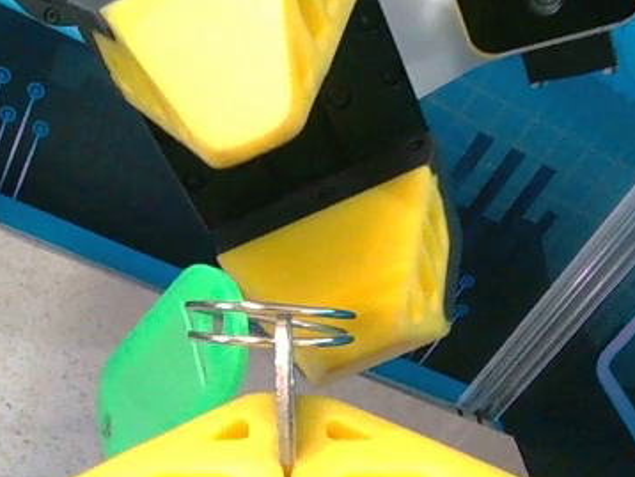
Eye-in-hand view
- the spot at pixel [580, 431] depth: 80.3 centimeters
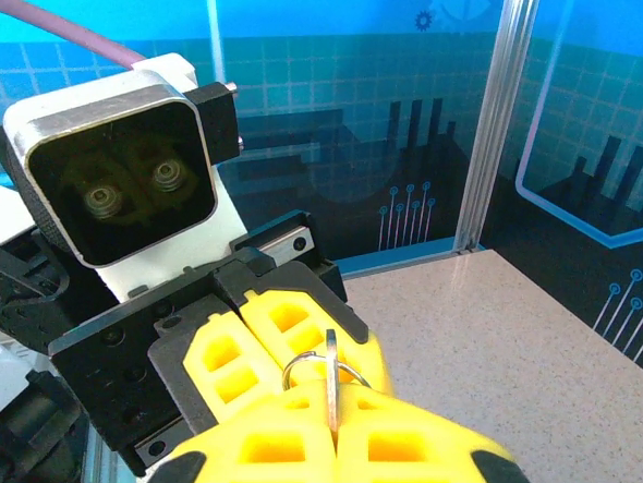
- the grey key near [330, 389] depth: 8.0 centimeters
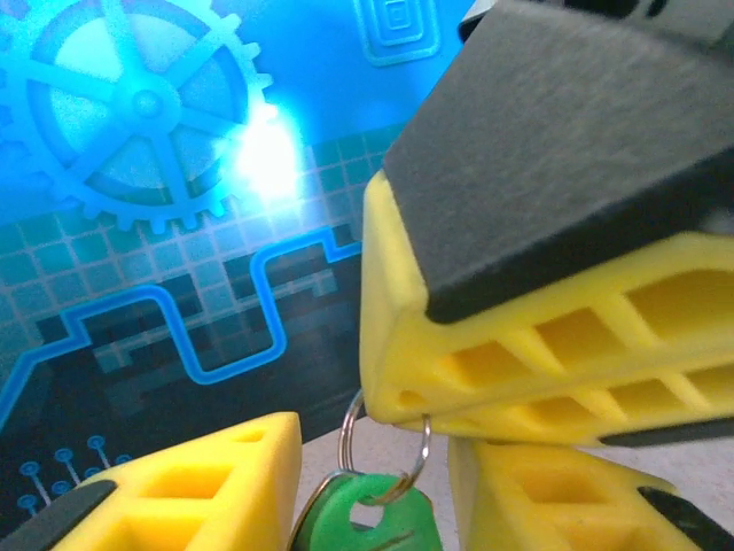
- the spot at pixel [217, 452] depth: 7.3 centimeters
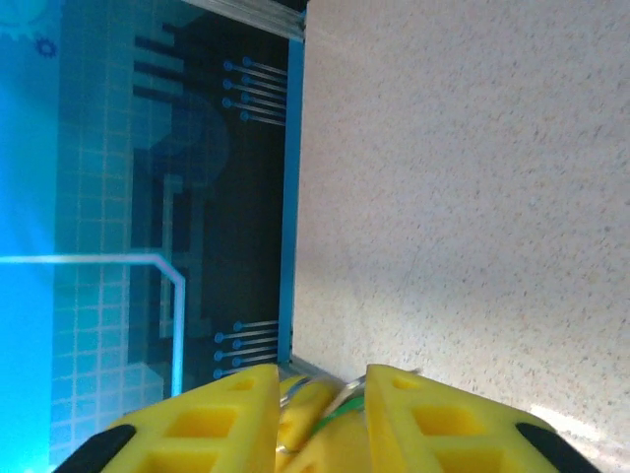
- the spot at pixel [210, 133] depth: 74.7 centimeters
